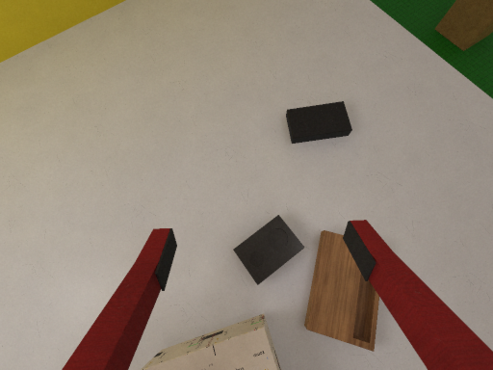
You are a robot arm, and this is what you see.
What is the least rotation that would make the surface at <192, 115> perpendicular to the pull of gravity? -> 0°.
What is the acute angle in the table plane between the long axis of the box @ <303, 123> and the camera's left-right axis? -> 7°.
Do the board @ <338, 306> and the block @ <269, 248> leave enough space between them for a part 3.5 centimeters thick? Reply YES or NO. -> NO.
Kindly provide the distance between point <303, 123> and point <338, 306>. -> 28.1 centimeters.
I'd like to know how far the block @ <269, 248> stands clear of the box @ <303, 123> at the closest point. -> 13.2 centimeters.
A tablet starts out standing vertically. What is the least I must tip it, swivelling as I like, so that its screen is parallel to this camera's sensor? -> 72°.
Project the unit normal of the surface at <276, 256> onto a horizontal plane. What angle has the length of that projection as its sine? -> 0°.
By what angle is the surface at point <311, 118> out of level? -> 0°.
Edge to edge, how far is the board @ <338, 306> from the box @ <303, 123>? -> 15.6 centimeters.
